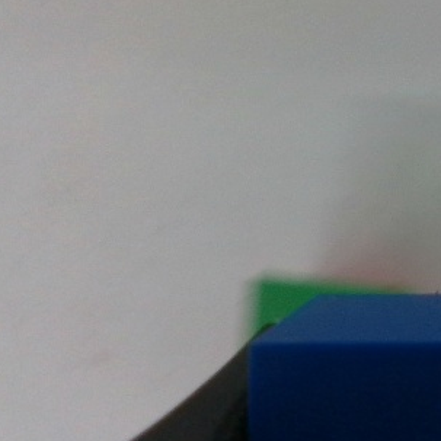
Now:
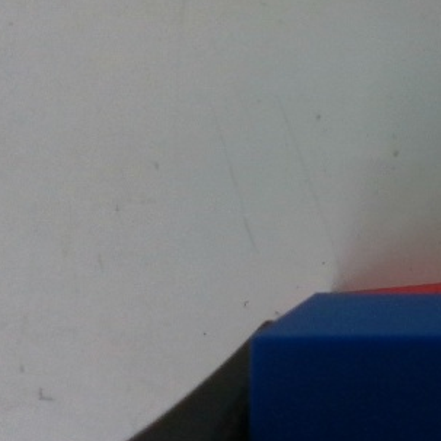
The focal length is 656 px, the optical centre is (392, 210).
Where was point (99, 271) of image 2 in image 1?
[140, 277]
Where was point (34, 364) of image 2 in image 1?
[91, 340]
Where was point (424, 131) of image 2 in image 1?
[372, 184]
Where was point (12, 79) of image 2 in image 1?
[94, 146]
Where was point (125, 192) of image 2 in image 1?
[162, 223]
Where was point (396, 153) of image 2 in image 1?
[351, 199]
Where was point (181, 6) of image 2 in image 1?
[208, 97]
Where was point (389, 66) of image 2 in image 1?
[349, 137]
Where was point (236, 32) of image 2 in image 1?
[244, 115]
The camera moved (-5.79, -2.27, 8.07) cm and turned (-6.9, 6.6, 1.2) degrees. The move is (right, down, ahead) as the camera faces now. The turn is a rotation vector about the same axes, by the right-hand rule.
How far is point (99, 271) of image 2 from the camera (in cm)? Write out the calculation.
Match in image 1: (140, 277)
Lens distortion: small
Without the rotation = (140, 277) rotated by (6.9, -6.6, -1.2) degrees = (51, 205)
Shift in y = 205 - 271 = -66 px
Pixels from centre = 205 - 210 = -5 px
Depth = (focal length * move down - pixels from centre * move ahead) / shift = (656 * (-2.27) - (-5) * 8.07) / (-66) = (-1489.12 - (-40.35)) / (-66) = -1448.77 / (-66) = 22.0 cm
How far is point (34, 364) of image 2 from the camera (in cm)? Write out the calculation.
Match in image 1: (91, 340)
Lens distortion: small
Without the rotation = (91, 340) rotated by (6.9, -6.6, -1.2) degrees = (3, 272)
Shift in y = 272 - 364 = -92 px
Pixels from centre = 272 - 210 = 62 px
Depth = (focal length * move down - pixels from centre * move ahead) / shift = (656 * (-2.27) - 62 * 8.07) / (-92) = (-1489.12 - 500.34) / (-92) = -1989.46 / (-92) = 21.6 cm
